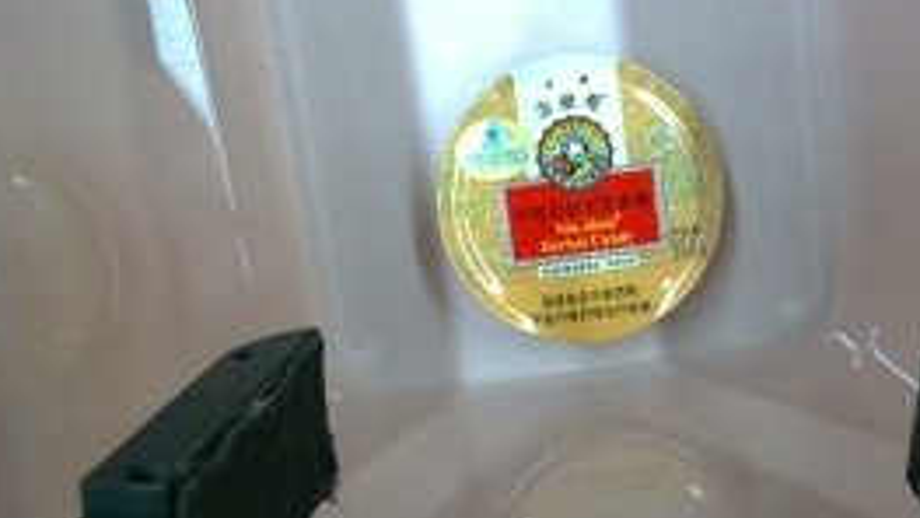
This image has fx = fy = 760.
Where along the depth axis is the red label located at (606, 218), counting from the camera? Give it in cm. 18.4 centimetres.
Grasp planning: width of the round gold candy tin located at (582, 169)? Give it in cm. 6.8 centimetres.
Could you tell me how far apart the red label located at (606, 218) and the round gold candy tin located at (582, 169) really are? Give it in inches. 0.5 inches.
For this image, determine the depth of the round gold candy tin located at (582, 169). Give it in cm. 18.2 centimetres.
